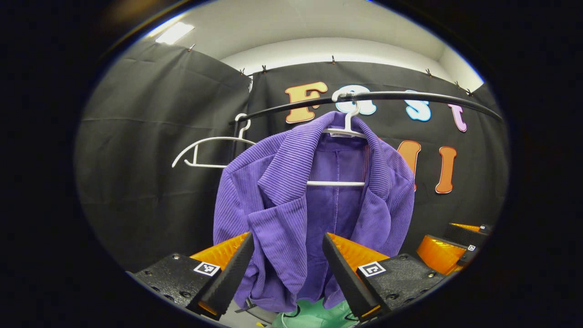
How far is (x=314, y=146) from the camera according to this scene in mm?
197

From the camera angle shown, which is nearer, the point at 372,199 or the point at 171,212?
the point at 372,199

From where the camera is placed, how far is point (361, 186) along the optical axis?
24.9cm

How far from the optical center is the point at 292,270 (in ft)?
0.61

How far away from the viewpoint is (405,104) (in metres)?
0.60

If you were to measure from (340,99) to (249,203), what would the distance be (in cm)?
26.3

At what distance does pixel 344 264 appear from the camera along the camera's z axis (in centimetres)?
7.7

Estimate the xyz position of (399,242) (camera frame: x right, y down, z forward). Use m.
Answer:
(0.276, 0.221, 0.242)

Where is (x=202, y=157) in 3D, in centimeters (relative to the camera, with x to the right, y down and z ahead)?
(-50.6, -5.3, 72.5)

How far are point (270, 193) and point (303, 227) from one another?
2.80 inches

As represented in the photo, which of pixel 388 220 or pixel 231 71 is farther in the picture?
pixel 231 71

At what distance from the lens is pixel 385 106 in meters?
0.66

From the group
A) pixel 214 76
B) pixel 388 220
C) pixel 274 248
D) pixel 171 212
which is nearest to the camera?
pixel 274 248

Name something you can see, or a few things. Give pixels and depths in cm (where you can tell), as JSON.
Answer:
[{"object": "black rail", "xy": [391, 96], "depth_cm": 17.9}, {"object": "white hanger", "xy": [344, 131]}, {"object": "green hamper", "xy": [319, 316]}]

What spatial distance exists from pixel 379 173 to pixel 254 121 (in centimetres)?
94.4

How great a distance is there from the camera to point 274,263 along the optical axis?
17.6 cm

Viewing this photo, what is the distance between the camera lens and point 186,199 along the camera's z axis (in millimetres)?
632

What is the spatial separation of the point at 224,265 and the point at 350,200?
261 millimetres
